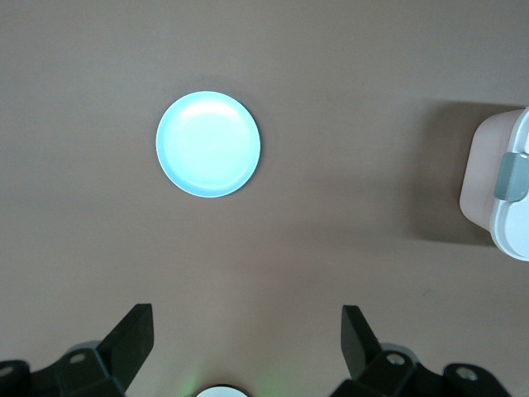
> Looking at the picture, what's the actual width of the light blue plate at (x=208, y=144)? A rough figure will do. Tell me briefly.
Close to 19cm.
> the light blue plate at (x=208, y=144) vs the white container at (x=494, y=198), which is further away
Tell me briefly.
Farther: the light blue plate
